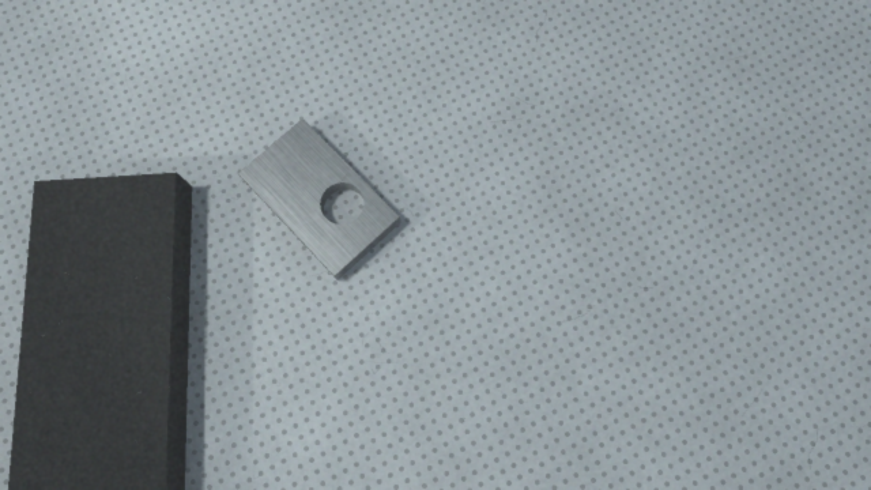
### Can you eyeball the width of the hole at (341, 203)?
approximately 3.2 cm

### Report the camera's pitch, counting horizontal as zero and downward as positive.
approximately 76 deg

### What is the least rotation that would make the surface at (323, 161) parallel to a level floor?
approximately 0 deg

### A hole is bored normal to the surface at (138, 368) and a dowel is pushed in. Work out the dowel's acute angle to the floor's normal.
approximately 0 deg

